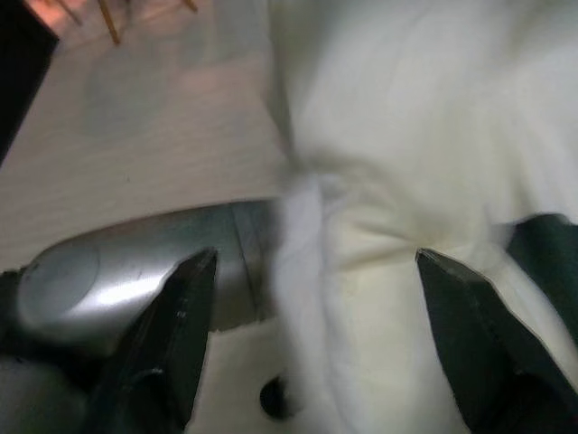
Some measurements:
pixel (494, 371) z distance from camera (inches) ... 2.8
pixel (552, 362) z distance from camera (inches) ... 2.7
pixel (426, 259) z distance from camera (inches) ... 4.2
